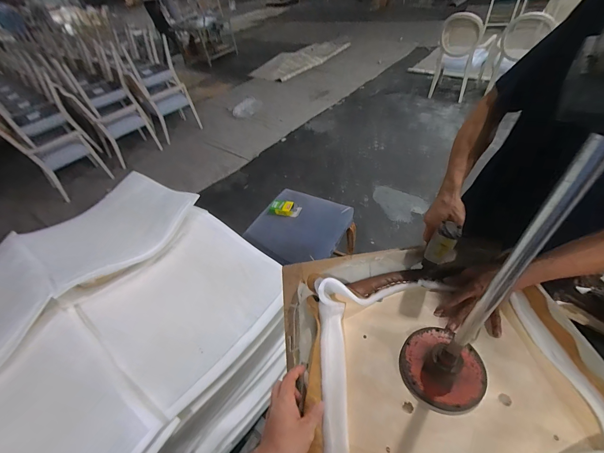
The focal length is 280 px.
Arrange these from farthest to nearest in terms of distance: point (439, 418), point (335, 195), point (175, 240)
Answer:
point (335, 195) → point (175, 240) → point (439, 418)

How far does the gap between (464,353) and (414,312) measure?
0.119 metres

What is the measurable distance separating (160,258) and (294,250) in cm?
57.1

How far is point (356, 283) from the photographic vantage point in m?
0.692

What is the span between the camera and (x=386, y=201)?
8.132ft

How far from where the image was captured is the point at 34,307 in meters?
0.855

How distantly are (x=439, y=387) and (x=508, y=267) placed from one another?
323mm

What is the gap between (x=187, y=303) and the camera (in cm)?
99.1

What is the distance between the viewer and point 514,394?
49.5cm

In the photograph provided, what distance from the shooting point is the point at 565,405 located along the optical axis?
481 mm

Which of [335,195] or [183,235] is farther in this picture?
[335,195]

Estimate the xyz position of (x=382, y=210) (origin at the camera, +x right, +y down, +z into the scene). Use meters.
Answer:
(0.697, -0.139, 2.414)

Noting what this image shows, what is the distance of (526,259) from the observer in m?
0.286

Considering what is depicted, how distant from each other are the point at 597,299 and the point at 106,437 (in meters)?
2.081

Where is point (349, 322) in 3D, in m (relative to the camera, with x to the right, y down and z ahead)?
(0.107, 0.214, 0.623)

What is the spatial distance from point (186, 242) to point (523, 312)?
1.103m

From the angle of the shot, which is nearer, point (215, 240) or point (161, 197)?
point (215, 240)

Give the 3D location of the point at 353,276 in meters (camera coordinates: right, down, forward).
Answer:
(0.128, 0.125, 0.697)

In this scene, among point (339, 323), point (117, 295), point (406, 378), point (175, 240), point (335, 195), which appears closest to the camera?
point (406, 378)

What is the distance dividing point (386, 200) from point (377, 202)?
9.0 cm

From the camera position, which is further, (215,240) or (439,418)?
(215,240)

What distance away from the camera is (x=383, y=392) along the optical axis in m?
0.525

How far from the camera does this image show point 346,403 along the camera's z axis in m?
0.516
